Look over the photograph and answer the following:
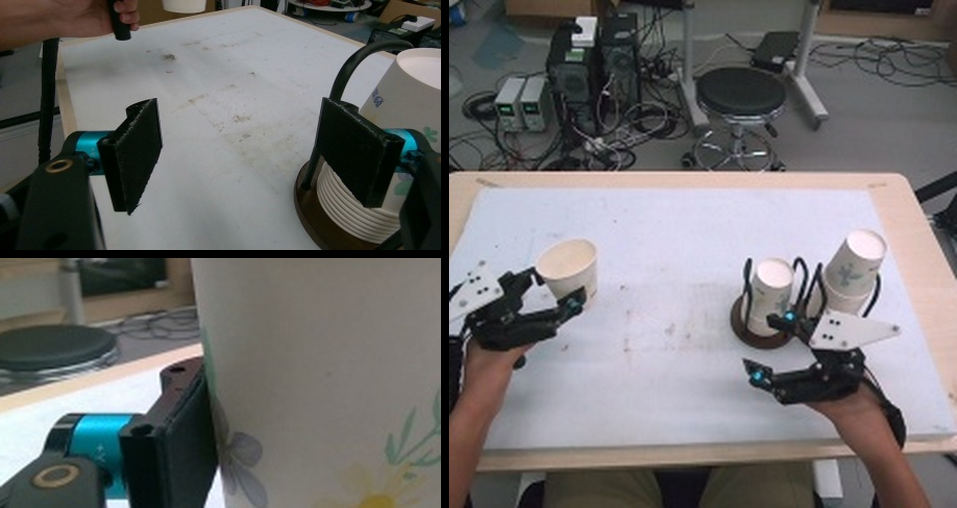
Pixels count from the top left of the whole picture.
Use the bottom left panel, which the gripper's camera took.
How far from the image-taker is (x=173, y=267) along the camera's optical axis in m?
2.88

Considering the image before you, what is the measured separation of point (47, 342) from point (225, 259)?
1181 mm

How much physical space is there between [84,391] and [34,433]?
7.5 centimetres

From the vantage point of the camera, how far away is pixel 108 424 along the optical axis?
3.23 inches

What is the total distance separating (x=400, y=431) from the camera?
6.4 cm

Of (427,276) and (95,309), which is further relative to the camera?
(95,309)

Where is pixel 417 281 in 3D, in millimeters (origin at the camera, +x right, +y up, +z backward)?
(26, 13, -56)

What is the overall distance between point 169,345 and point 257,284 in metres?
2.35

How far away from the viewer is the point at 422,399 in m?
0.06

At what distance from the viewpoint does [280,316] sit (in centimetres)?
6.2

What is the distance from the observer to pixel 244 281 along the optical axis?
0.06m

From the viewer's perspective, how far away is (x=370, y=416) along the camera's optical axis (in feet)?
0.21

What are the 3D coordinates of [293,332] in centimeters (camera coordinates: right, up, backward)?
(1.0, 0.7, -6.2)

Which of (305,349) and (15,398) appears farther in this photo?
(15,398)

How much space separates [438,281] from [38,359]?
3.592 feet

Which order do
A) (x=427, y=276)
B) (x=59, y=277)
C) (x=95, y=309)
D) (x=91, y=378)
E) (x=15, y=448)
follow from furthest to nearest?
(x=95, y=309) → (x=59, y=277) → (x=91, y=378) → (x=15, y=448) → (x=427, y=276)

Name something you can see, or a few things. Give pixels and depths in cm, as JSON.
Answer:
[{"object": "flowered white paper cup", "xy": [351, 419], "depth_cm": 6.4}]

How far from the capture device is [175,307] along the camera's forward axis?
2.98 m
